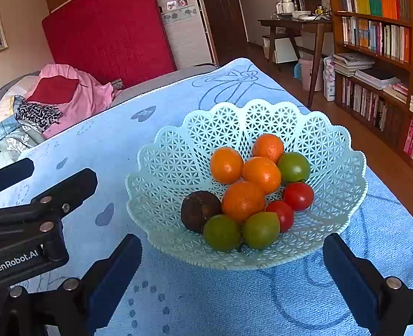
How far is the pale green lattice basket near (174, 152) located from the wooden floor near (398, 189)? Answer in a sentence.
Measured in 3D, the distance from the pale green lattice basket near (174, 152) to the wooden floor near (398, 189) is 125.6 cm.
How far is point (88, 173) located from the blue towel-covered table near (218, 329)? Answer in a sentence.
Measured in 3D, the distance from point (88, 173) to the blue towel-covered table near (218, 329) is 14.5 cm.
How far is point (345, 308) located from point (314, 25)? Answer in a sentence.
Measured in 3D, the distance from point (345, 308) to point (314, 25) is 188.5 cm.
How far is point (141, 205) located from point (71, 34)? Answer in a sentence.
Measured in 3D, the distance from point (141, 205) to point (71, 34) is 364.5 cm.
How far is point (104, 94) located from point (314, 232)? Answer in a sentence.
Measured in 3D, the distance from point (104, 94) to point (314, 232) is 236.2 cm.
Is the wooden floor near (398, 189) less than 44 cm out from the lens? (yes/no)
No
